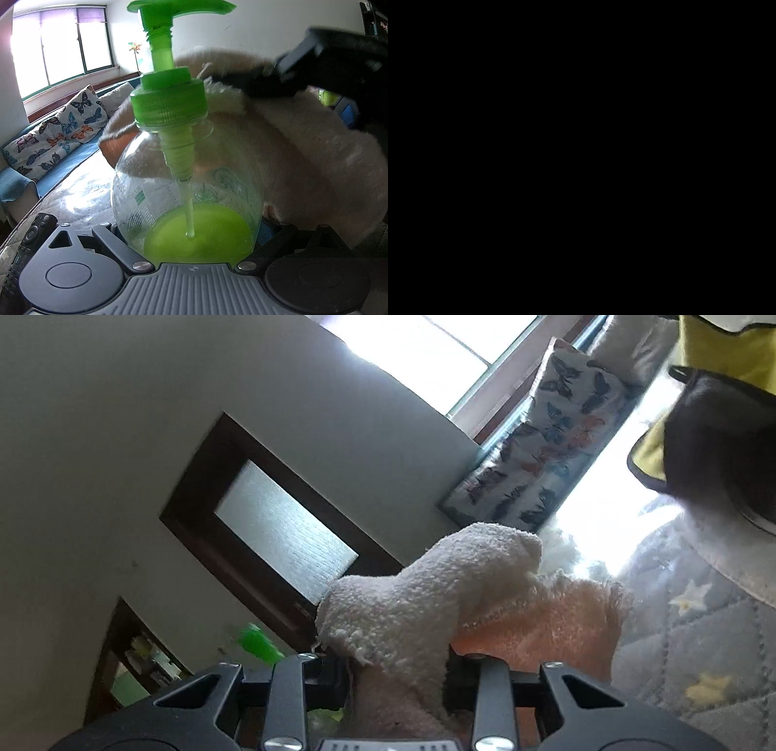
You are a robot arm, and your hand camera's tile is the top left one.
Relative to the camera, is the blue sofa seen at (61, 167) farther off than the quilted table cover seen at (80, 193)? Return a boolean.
true
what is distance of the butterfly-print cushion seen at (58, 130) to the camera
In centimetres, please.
115.1 centimetres
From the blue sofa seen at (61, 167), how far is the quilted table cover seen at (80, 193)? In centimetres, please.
104.8 centimetres
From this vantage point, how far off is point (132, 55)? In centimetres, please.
231.1 centimetres
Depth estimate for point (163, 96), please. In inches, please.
2.5 inches
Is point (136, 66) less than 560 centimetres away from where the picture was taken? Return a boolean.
true
